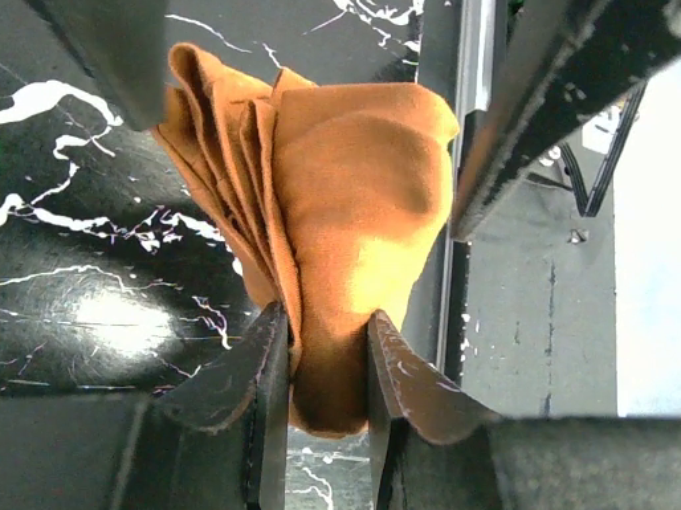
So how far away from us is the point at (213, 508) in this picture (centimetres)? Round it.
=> Roughly 6 centimetres
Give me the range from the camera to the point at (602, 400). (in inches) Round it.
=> Roughly 12 inches
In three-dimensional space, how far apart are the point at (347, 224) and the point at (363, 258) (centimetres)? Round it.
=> Roughly 1 centimetre
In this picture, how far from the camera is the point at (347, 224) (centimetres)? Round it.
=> Roughly 13 centimetres
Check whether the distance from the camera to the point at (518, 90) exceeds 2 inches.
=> Yes
